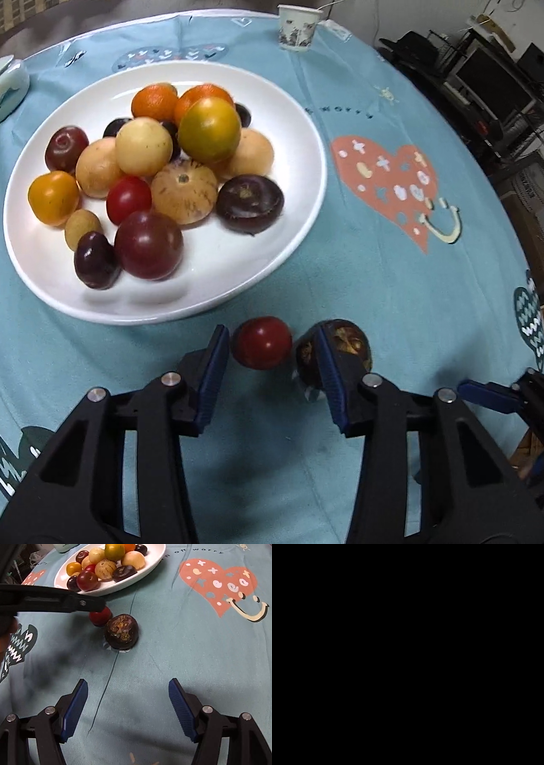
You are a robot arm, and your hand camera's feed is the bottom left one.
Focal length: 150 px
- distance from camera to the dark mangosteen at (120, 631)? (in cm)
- It's roughly 17.1 cm from the lens.
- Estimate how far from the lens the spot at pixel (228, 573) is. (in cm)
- Roughly 19.1 cm.
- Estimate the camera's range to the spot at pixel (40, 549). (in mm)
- I'd say 1051 mm.
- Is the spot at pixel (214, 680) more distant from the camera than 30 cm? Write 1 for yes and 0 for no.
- 0
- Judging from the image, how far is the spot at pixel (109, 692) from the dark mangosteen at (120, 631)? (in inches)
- I'd say 2.9 in.
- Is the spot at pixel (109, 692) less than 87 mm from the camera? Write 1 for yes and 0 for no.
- 0
